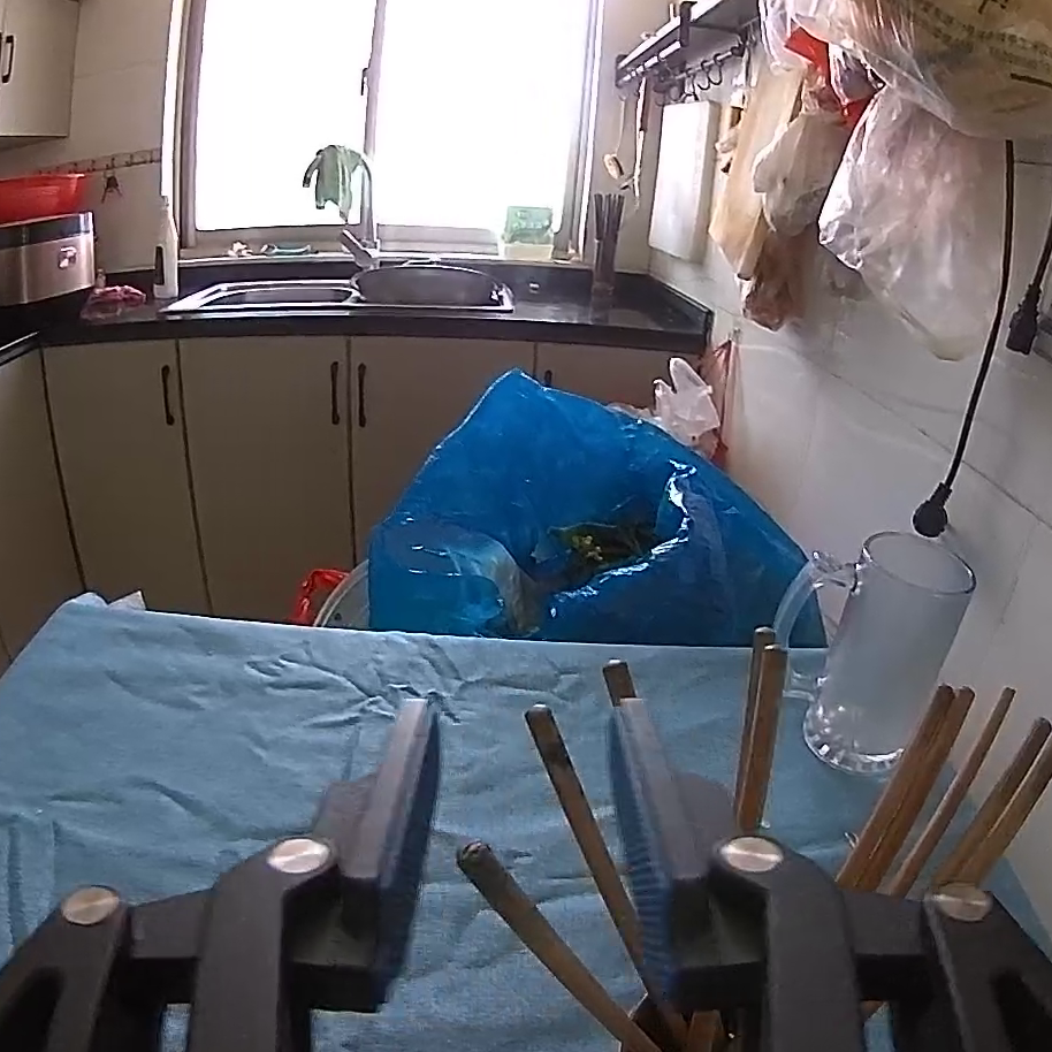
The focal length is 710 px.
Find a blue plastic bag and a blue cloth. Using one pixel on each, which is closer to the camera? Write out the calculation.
Blue plastic bag: at (472, 554), depth ≈ 74.4 cm
Blue cloth: at (139, 752), depth ≈ 39.0 cm
Compare the depths: 39.0 < 74.4
Closer to the camera: blue cloth
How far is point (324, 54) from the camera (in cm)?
157.3
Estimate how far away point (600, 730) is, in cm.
46.3
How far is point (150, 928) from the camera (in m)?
0.065
